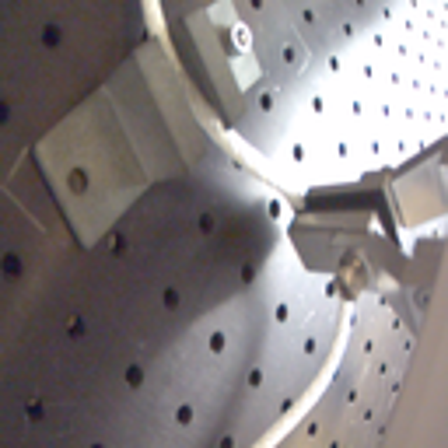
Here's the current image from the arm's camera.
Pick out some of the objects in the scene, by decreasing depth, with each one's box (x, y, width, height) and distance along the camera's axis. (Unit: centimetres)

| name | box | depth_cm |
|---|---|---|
| white cable | [140, 0, 164, 210] | 12.5 |
| gray metal bracket | [35, 42, 171, 206] | 10.8 |
| gray metal bracket | [178, 0, 84, 126] | 10.4 |

